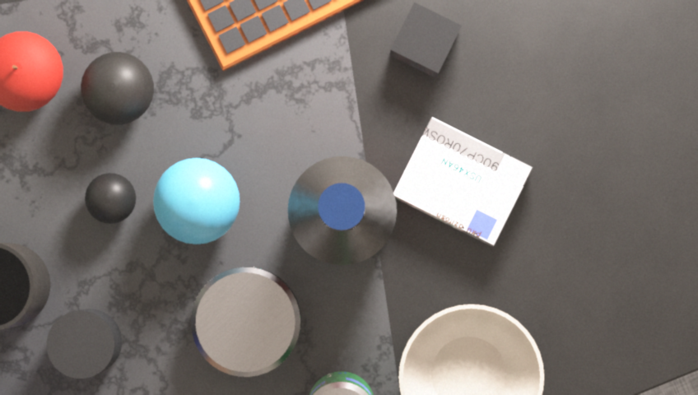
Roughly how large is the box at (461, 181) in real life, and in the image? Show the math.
Actual size ≈ 8.7 cm
Edges: (411, 156), (512, 206)
Size in the image = √((512 − 411)² + (206 − 156)²) = 113 px
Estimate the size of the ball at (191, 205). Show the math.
Actual size ≈ 6.5 cm
Edges: (166, 231), (226, 171)
Size in the image = √((226 − 166)² + (231 − 171)²) = 85 px
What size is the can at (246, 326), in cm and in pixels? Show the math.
Actual size ≈ 8.5 cm
Edges: (246, 267), (246, 376)
Size in the image = 376 − 267 = 109 px
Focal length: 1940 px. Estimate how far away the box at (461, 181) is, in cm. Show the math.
Depth = focal length × actual size ÷ size in the image = 1940 × 8.7 ÷ 113 = 149.4 cm
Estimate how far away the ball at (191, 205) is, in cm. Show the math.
Depth = focal length × actual size ÷ size in the image = 1940 × 6.5 ÷ 85 = 148.4 cm
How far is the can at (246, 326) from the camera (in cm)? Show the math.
Depth = focal length × actual size ÷ size in the image = 1940 × 8.5 ÷ 109 = 151.3 cm
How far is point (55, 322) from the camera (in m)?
1.484
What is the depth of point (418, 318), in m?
1.536
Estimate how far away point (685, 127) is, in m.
1.541
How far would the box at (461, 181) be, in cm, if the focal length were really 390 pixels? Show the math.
Depth = focal length × actual size ÷ size in the image = 390 × 8.7 ÷ 113 = 30.0 cm
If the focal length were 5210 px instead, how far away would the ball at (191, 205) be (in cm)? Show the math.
Depth = focal length × actual size ÷ size in the image = 5210 × 6.5 ÷ 85 = 398.4 cm
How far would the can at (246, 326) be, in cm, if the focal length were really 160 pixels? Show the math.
Depth = focal length × actual size ÷ size in the image = 160 × 8.5 ÷ 109 = 12.5 cm
